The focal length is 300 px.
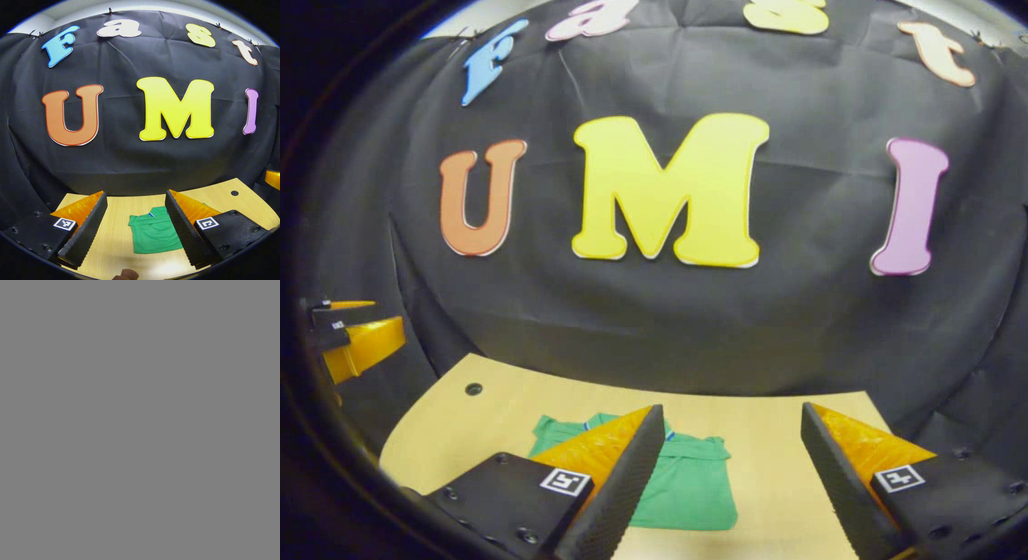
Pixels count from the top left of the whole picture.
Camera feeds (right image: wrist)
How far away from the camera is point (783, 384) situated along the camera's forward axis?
22.70 inches

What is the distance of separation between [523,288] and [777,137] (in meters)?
0.610

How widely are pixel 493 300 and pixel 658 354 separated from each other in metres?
0.433

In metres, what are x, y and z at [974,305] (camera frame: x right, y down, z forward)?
(0.734, 0.066, 0.359)

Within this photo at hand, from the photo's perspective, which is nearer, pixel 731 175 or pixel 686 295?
pixel 731 175

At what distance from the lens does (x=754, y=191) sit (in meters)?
0.450

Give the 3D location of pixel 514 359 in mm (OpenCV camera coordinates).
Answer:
(-398, 236, 712)

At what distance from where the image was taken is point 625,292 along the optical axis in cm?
55.8

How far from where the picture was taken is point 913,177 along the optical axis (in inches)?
13.72

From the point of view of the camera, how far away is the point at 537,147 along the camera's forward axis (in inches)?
20.53

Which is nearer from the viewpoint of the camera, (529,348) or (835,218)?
(835,218)

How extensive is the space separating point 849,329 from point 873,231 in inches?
9.32

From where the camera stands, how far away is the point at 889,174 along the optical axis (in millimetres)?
368

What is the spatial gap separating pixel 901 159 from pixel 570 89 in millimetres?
679

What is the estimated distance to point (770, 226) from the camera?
0.459 meters

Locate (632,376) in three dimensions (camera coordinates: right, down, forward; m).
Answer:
(-0.058, 0.250, 0.641)

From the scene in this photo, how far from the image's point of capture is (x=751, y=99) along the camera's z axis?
0.404 metres

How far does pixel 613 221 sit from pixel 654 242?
0.285 feet

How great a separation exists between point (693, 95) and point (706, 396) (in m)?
0.724

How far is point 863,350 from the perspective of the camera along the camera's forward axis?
1.610 feet
